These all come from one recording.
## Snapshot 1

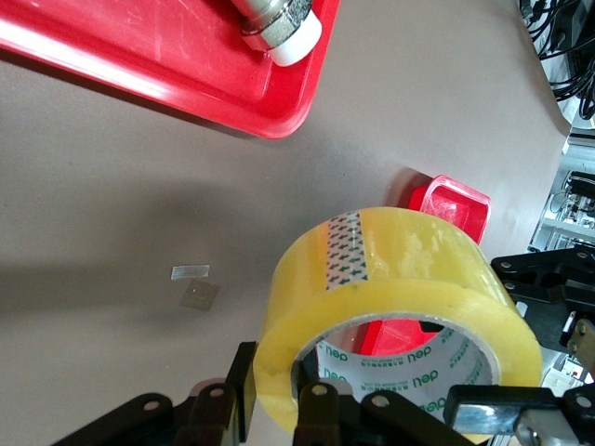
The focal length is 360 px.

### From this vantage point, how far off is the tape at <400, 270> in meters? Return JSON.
{"estimate_m": 0.116}

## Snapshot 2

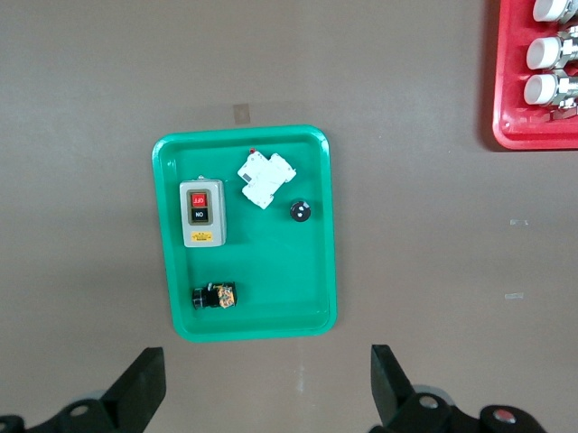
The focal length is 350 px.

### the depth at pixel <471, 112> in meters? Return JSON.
{"estimate_m": 0.532}

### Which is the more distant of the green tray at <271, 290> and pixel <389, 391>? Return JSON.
{"estimate": "green tray at <271, 290>"}

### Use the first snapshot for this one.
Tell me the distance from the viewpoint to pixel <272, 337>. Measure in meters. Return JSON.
{"estimate_m": 0.128}

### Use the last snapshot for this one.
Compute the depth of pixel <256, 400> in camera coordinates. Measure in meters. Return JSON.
{"estimate_m": 0.615}

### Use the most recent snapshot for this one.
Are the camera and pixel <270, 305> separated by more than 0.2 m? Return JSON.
{"estimate": true}

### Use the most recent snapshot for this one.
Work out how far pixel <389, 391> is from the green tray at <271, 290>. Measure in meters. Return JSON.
{"estimate_m": 0.468}

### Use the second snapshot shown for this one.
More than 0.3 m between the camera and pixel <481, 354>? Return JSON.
{"estimate": true}

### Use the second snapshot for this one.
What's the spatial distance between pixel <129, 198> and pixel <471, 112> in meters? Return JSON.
{"estimate_m": 0.549}

